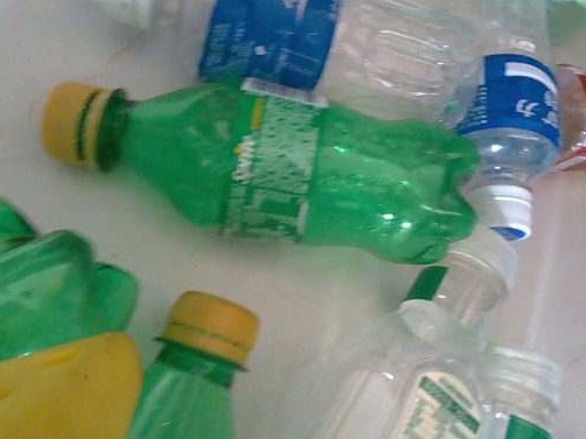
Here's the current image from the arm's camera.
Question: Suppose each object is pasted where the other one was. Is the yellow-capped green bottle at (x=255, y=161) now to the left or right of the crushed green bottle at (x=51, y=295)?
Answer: left

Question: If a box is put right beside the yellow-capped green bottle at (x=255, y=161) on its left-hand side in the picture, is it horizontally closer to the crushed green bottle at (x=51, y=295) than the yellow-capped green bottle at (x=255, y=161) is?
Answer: yes

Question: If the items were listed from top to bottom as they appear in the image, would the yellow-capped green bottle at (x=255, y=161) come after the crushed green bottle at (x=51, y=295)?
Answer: no

